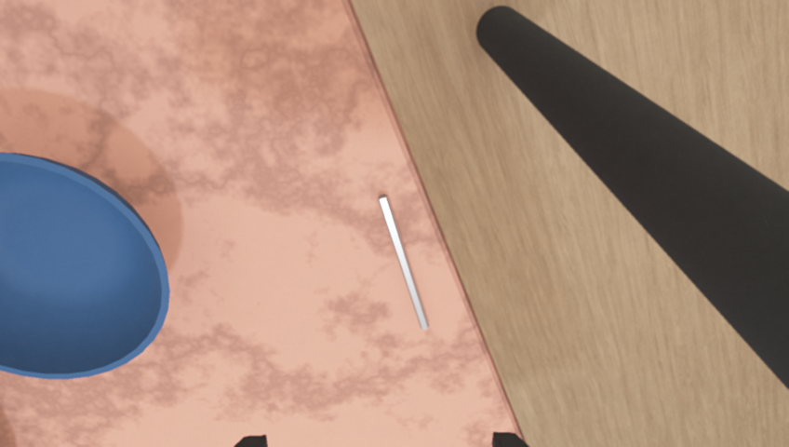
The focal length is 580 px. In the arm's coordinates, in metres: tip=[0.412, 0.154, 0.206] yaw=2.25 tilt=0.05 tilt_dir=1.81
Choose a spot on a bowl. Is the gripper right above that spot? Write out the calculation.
Bowl: pixel (73, 273)
Where the gripper would land: (367, 221)
Error right in the picture ≈ -0.126 m
Error up in the picture ≈ -0.019 m
Picture right, in the arm's axes = (cos(yaw), sin(yaw)) = (cos(2.25), sin(2.25)) = (-0.628, 0.778)
Picture up, in the arm's axes = (-sin(yaw), cos(yaw)) = (-0.778, -0.628)
Move = error right × picture right + error up × picture up = -0.126 × (-0.628, 0.778) + (-0.019) × (-0.778, -0.628) = (0.094, -0.086) m
New position = tip + move = (0.412, 0.154) + (0.094, -0.086) = (0.506, 0.068) m
Length of the move = √(0.094² + (-0.086)²) = 0.127 m
Lined up (within 0.02 m)? 0.127 ≥ 0.02, so no
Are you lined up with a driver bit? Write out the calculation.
Driver bit: pixel (403, 260)
Where the gripper would land: (367, 221)
Error right in the picture ≈ 0.015 m
Error up in the picture ≈ -0.018 m
Picture right, in the arm's axes = (cos(yaw), sin(yaw)) = (cos(2.25), sin(2.25)) = (-0.628, 0.778)
Picture up, in the arm's axes = (-sin(yaw), cos(yaw)) = (-0.778, -0.628)
Move = error right × picture right + error up × picture up = 0.015 × (-0.628, 0.778) + (-0.018) × (-0.778, -0.628) = (0.005, 0.023) m
New position = tip + move = (0.412, 0.154) + (0.005, 0.023) = (0.417, 0.177) m
Length of the move = √(0.005² + 0.023²) = 0.024 m
Lined up (within 0.02 m)? 0.024 ≥ 0.02, so no
